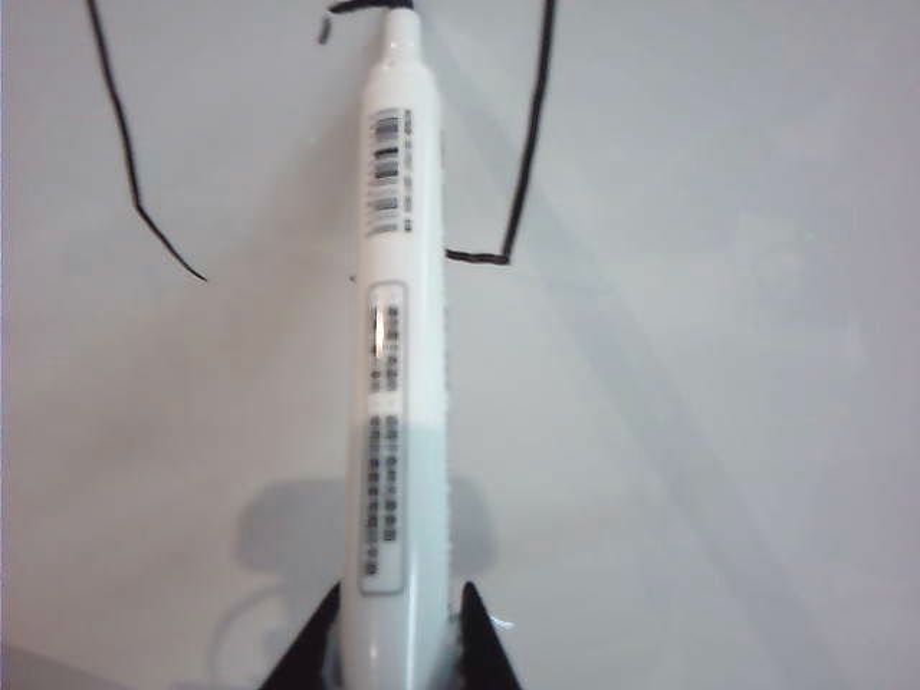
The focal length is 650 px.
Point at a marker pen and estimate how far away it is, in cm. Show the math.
Pixel: (396, 361)
Opposite edges: (357, 345), (446, 345)
Apparent size = 446 - 357 = 89 px
Real size: about 1.4 cm
Depth = focal length * real size / apparent size = 650 * 1.4 / 89 = 10.2 cm
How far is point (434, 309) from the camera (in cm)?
10.2
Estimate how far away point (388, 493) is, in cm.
8.8
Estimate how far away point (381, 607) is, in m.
0.082
